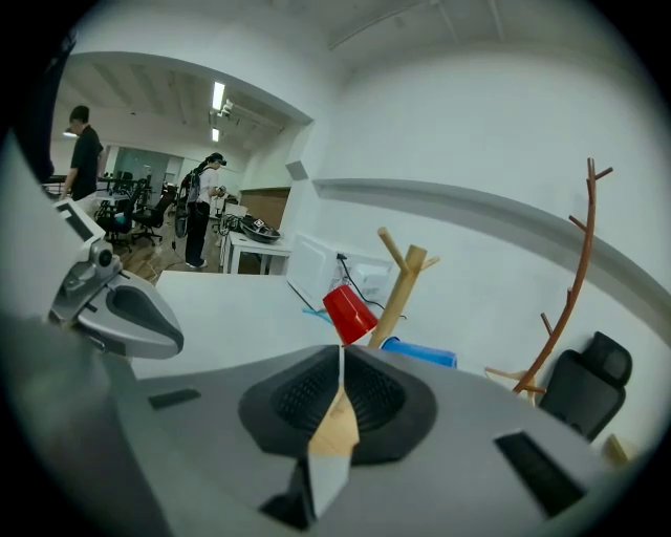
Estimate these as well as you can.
Length of the straight line joining the red cup at x=348, y=313 and the surface at x=483, y=243 (cm)? Roughly is fine. Tell me briefly.

Close to 87 cm.

How far is the surface at x=234, y=174 from the surface at x=343, y=148 (cm)? Roughly is fine. Tell me briefly.

About 521 cm apart.

